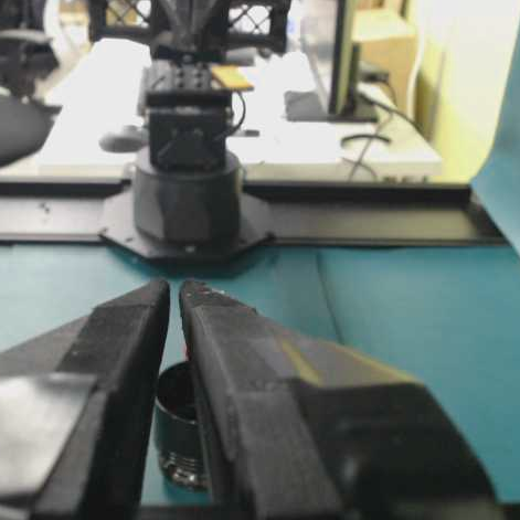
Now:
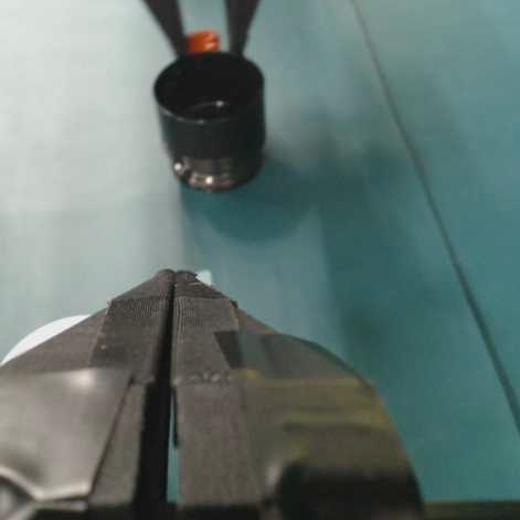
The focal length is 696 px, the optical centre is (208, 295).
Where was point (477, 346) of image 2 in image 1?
out of view
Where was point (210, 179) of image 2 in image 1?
[192, 477]
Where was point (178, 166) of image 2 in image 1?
[164, 459]
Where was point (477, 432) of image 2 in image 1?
out of view
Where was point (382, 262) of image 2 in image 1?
out of view
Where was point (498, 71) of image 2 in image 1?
[462, 409]
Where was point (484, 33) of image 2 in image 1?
[450, 374]
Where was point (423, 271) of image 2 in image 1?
out of view
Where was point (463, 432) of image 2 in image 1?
out of view
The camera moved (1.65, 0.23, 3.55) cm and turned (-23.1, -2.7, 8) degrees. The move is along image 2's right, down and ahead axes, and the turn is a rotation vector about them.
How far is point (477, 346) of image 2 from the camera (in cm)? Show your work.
Same point in image 1: out of view, so can't triangulate
Estimated depth ≈ 38.2 cm
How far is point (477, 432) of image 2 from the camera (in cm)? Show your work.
Same point in image 1: out of view, so can't triangulate
Estimated depth ≈ 35.3 cm
